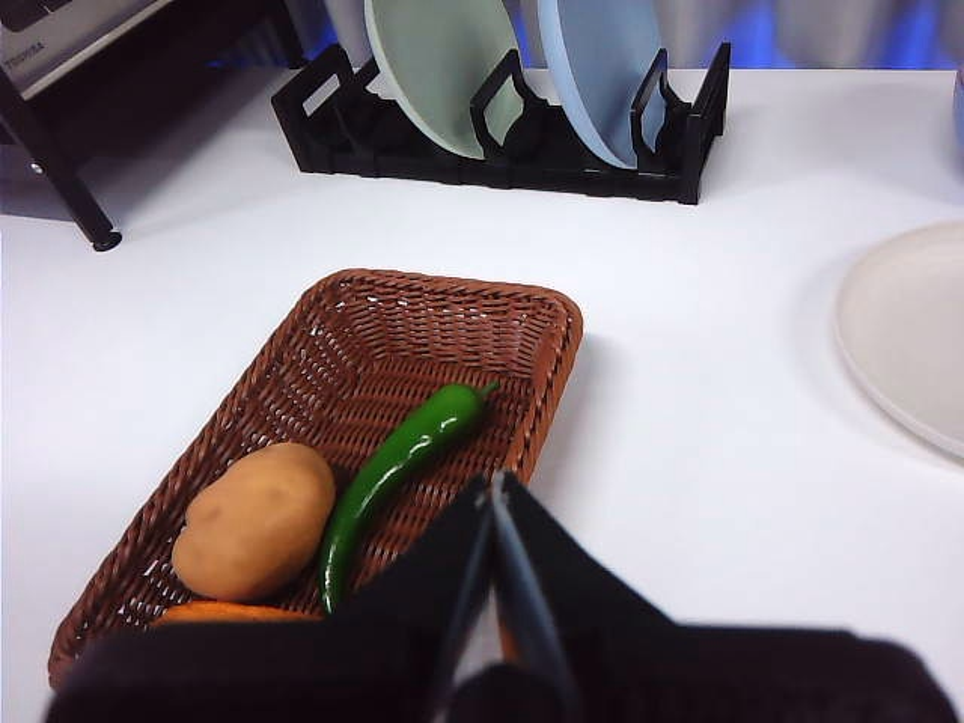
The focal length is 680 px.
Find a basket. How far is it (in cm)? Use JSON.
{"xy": [369, 342], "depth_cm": 48.3}
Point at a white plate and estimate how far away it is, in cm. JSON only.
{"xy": [901, 297], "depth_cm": 44.7}
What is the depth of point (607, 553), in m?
0.373
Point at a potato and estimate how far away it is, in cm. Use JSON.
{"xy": [249, 538], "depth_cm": 33.6}
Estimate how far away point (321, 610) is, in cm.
35.2
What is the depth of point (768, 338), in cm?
45.6
